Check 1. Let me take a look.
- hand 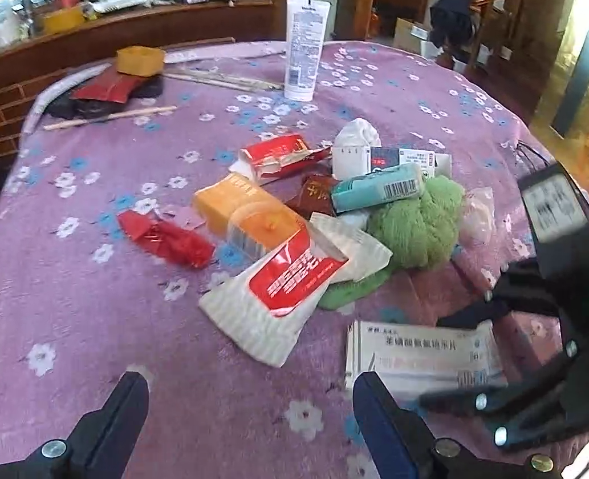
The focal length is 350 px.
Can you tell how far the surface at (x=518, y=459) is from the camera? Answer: 178 millimetres
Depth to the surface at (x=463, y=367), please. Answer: 213 millimetres
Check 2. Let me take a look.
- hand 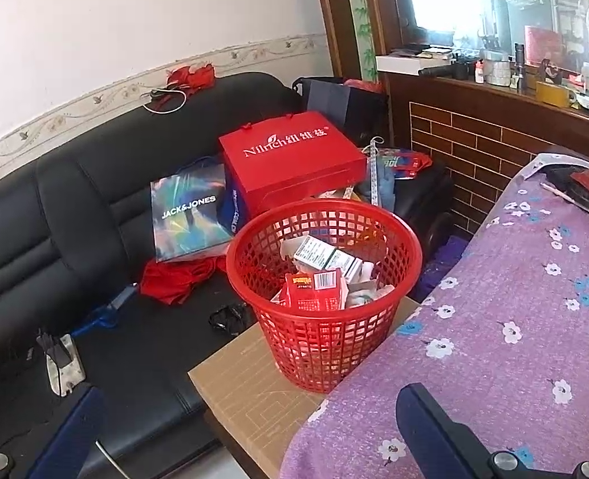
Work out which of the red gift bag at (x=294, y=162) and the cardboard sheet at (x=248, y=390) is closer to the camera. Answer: the cardboard sheet
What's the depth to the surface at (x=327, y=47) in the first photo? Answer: 730 millimetres
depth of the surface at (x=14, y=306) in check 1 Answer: 217 millimetres
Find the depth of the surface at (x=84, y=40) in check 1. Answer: 666 millimetres
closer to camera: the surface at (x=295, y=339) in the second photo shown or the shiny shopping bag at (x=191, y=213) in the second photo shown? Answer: the surface at (x=295, y=339) in the second photo shown
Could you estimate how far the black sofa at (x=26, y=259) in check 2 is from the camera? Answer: 816 millimetres
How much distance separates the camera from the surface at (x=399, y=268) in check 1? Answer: 288 millimetres
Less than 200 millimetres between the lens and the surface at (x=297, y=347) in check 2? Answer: nope
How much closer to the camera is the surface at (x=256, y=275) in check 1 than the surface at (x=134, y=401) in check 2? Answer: 414 millimetres
